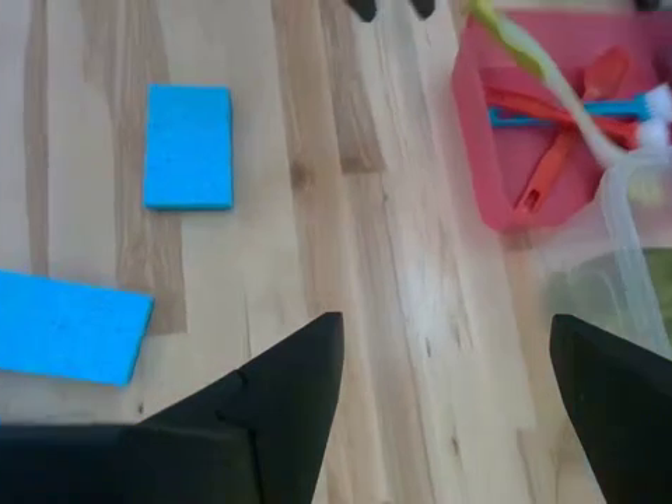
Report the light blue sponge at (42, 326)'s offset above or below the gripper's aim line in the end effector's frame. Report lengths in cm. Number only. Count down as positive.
9.2
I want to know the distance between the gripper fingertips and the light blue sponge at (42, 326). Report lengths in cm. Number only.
31.5
